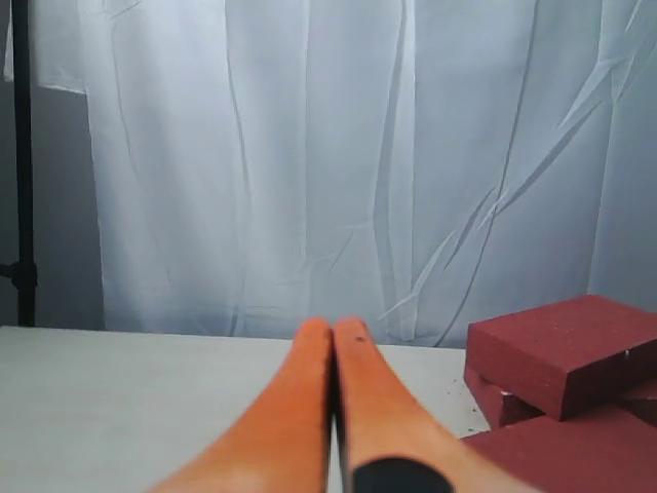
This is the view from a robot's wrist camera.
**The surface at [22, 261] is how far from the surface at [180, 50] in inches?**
15.1

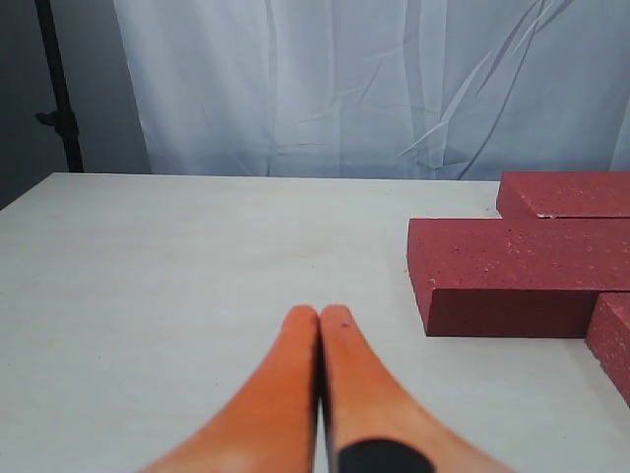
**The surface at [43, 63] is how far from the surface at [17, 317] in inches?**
17.5

